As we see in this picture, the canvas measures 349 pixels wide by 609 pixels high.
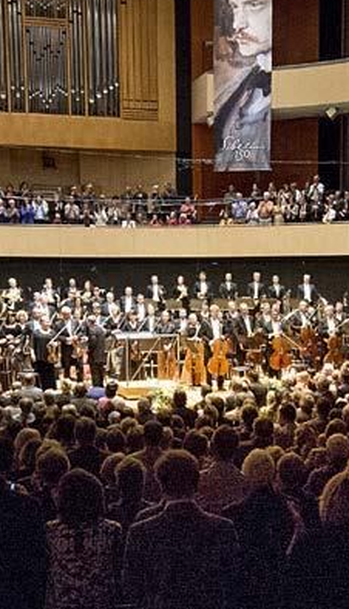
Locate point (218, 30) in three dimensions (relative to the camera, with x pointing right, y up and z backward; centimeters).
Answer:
(95, 596, -2052)

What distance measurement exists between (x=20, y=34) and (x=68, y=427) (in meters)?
19.4

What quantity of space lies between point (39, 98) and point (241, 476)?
67.3ft

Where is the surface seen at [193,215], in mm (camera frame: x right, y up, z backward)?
(461, 2124, -22140)

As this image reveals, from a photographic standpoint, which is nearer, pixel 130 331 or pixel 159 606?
pixel 159 606

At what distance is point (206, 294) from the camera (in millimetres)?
20476

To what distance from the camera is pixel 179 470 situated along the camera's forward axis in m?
3.58

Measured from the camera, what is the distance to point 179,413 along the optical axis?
22.7ft

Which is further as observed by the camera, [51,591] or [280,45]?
[280,45]

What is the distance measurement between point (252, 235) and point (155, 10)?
7436 mm

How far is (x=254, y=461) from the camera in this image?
14.7 feet

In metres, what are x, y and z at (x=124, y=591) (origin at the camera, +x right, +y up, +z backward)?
(-0.21, -1.22, -3.67)

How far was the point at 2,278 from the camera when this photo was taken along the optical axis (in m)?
21.4

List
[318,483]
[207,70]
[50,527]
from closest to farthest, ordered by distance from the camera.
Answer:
[50,527]
[318,483]
[207,70]

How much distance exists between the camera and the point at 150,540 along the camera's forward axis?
349cm

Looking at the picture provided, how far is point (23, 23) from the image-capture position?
934 inches

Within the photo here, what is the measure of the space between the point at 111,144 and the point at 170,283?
4324mm

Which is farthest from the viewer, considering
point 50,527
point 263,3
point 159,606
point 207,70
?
point 207,70

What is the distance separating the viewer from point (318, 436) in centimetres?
601

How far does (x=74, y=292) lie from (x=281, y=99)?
853 centimetres

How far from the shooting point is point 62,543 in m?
3.95

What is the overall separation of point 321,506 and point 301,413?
124 inches
